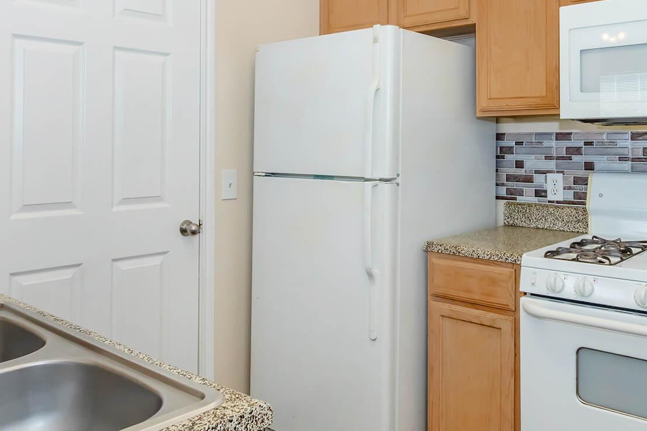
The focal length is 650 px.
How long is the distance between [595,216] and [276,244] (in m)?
1.26

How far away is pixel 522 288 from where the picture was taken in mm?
2060

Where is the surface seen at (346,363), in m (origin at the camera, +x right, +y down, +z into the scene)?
(0.09, 0.53, 2.45)

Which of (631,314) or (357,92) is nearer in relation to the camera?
(631,314)

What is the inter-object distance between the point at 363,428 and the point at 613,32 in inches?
63.8

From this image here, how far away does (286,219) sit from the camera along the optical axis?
8.58 feet

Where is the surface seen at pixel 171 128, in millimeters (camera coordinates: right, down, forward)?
(-572, -340, 2476)

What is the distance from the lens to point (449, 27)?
2.60m

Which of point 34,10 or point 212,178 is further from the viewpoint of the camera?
point 212,178

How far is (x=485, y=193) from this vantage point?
272 centimetres

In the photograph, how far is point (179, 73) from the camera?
248 centimetres

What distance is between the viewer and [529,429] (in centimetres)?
210

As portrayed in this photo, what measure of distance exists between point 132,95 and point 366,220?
0.95m

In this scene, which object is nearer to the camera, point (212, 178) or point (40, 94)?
point (40, 94)

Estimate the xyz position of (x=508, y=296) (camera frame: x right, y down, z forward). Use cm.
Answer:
(62, 26, 216)

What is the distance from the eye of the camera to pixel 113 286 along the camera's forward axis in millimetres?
2362

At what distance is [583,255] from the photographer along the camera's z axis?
1995mm

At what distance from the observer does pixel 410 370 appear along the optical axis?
2.42 m

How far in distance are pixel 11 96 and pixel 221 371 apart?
137 cm

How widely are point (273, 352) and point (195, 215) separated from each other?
64cm

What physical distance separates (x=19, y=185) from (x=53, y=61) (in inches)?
16.3
